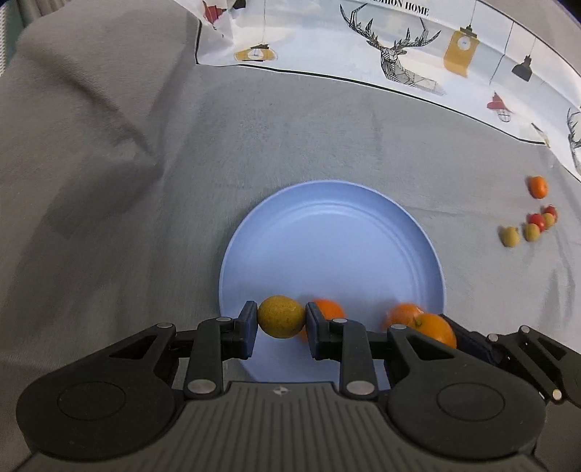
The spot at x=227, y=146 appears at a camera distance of 27.8 cm.
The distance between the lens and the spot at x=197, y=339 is 8.4 cm.
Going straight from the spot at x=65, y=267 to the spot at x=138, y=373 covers 13.1 cm.
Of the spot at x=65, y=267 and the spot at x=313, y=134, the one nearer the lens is the spot at x=65, y=267.
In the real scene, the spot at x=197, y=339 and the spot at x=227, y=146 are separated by 24.0 cm, point to point.
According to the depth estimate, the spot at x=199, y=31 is 25.6 cm from the camera.
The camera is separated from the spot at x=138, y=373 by 5.9 cm.
